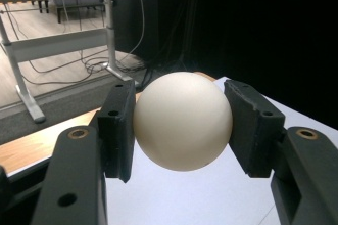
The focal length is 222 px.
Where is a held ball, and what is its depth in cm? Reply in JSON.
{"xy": [183, 121], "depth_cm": 9.3}
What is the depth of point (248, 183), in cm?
36.1
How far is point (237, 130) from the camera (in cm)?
9.8
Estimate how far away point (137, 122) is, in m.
0.100
